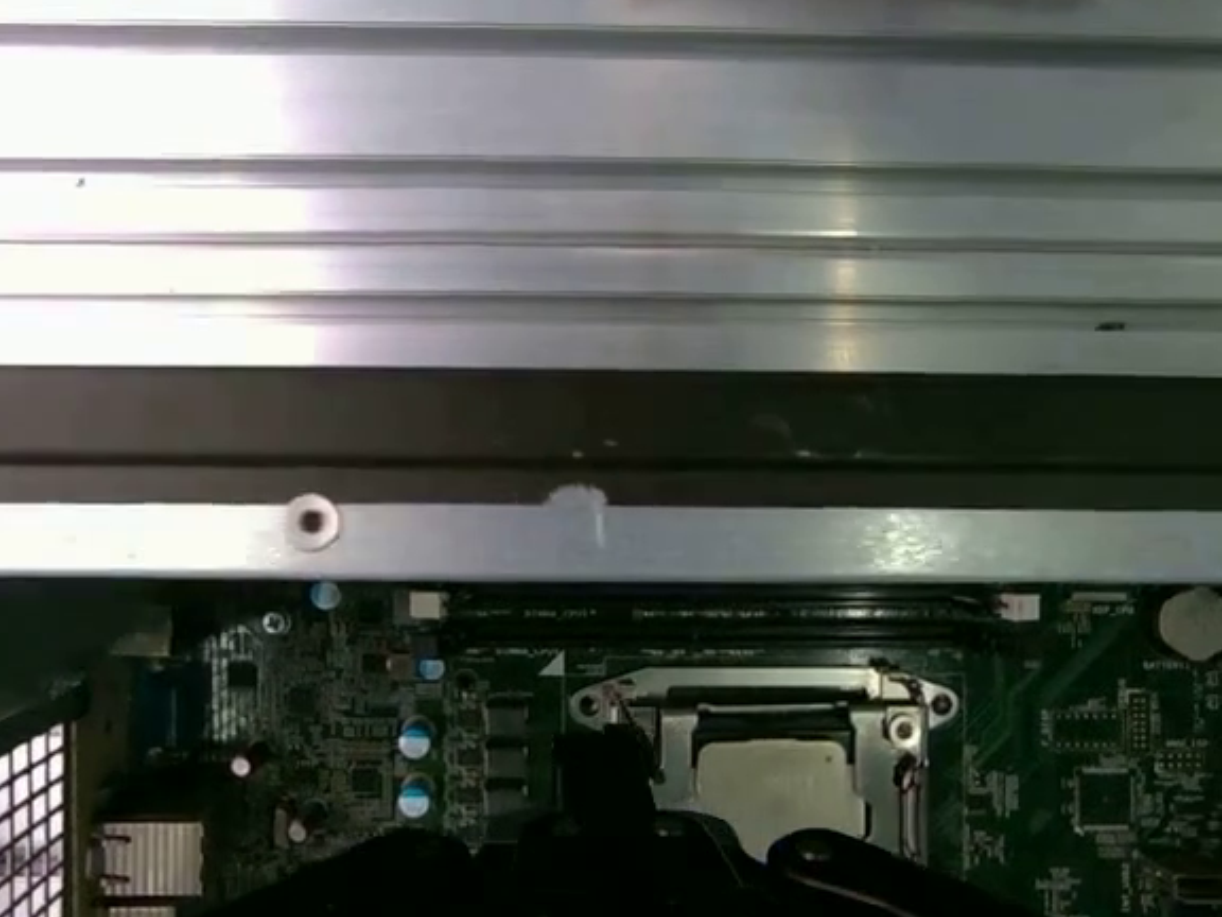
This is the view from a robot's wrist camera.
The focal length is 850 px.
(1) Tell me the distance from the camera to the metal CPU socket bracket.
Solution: 8.4 inches
